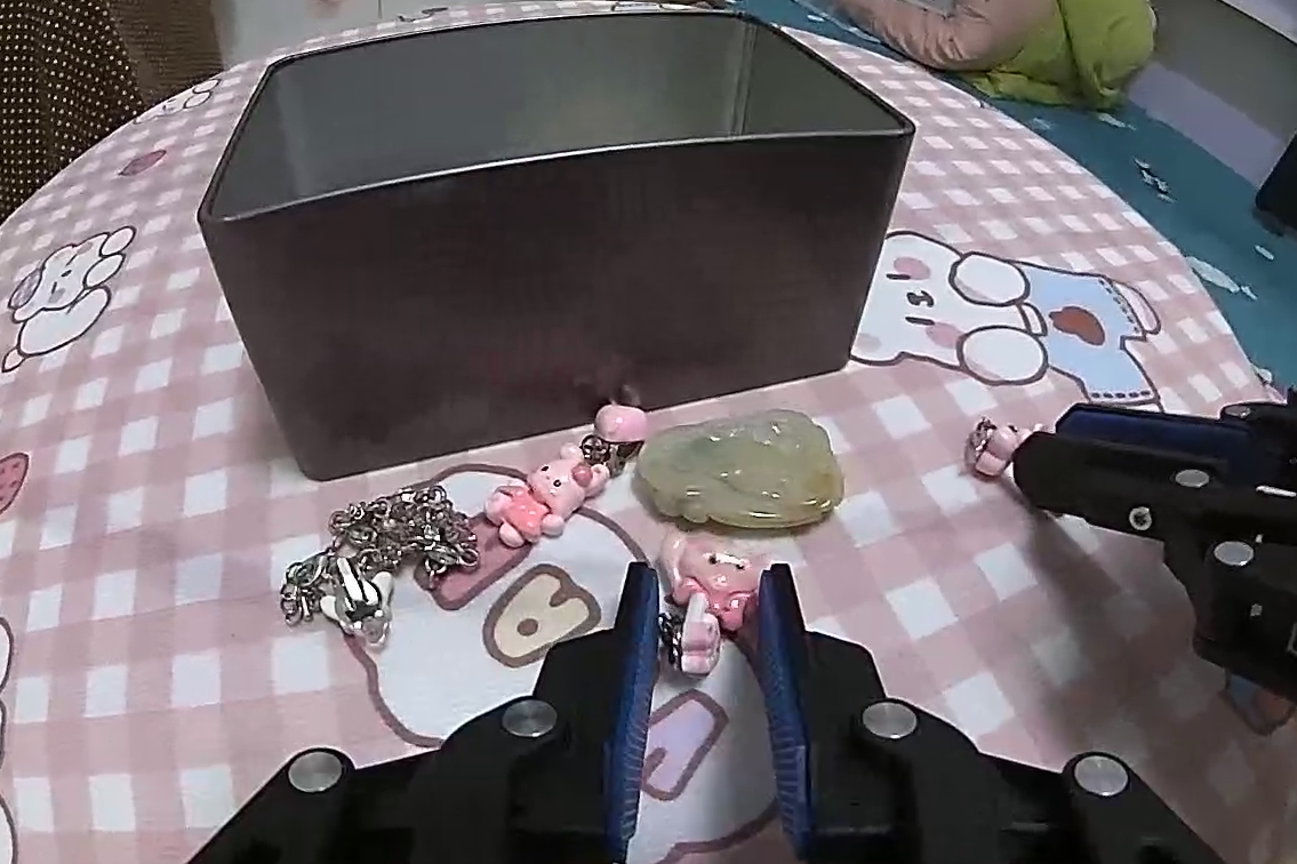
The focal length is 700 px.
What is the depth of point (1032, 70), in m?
1.196
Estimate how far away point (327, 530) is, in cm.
13.3
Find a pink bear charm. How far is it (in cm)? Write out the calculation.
Pixel: (531, 511)
Opposite edges: (497, 530), (601, 466)
Size in pixels = sqrt((601 - 497)^2 + (530 - 466)^2) = 122 px
True size ≈ 2.6 cm
Depth = focal length * true size / size in pixels = 700 * 2.6 / 122 = 14.9 cm
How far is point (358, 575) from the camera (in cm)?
12.1
